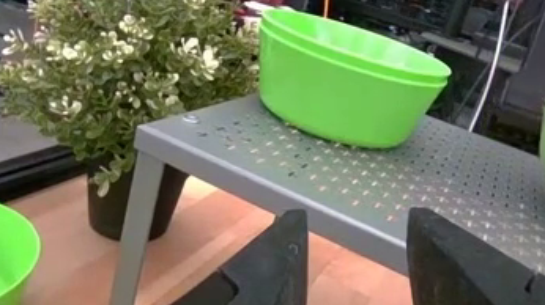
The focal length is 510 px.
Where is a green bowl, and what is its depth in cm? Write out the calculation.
Location: (355, 107)
Edges: (260, 71), (417, 122)
Size in the image = √((417 - 260)² + (122 - 71)²) = 165 px
Physical size ≈ 9.3 cm
Depth = focal length · physical size / size in the image = 510 · 9.3 / 165 = 28.7 cm
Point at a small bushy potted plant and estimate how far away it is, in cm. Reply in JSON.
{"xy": [137, 54], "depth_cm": 31.4}
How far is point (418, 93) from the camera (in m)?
0.277
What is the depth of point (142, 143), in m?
0.237
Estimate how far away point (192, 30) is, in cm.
33.1
